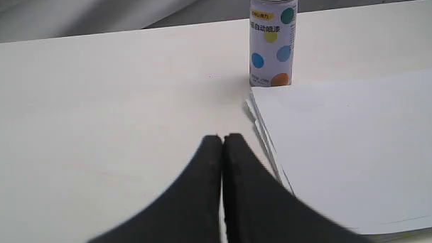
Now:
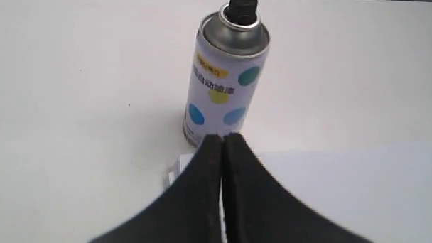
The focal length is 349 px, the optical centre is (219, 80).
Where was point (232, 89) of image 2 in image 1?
[278, 28]
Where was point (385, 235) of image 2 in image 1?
[417, 117]
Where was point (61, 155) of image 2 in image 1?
[171, 102]
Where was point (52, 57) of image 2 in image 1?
[152, 60]
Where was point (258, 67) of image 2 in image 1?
[292, 9]
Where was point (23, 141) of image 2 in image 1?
[146, 99]
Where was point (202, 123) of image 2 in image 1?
[262, 64]
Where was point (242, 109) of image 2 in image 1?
[288, 47]
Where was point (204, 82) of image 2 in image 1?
[259, 29]
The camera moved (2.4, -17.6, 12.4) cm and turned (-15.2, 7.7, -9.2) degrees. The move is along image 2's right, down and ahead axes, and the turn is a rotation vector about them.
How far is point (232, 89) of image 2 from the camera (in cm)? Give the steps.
In image 1: (278, 28)
Lens distortion: small
Without the rotation = (278, 28) rotated by (15.2, -7.7, 9.2) degrees = (249, -64)
Shift in y = -64 − 89 = -153 px
Pixels from centre = -64 − 80 = -144 px
Depth = (focal length × move down − pixels from centre × move ahead) / shift = (349 × (-17.6) − (-144) × 12.4) / (-153) = (-6142.4 − (-1785.6)) / (-153) = -4356.8 / (-153) = 28.5 cm
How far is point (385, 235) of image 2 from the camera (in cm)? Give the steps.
In image 1: (417, 117)
Lens distortion: small
Without the rotation = (417, 117) rotated by (15.2, -7.7, 9.2) degrees = (358, 50)
Shift in y = 50 − 235 = -185 px
Pixels from centre = 50 − 80 = -30 px
Depth = (focal length × move down − pixels from centre × move ahead) / shift = (349 × (-17.6) − (-30) × 12.4) / (-185) = (-6142.4 − (-372)) / (-185) = -5770.4 / (-185) = 31.2 cm
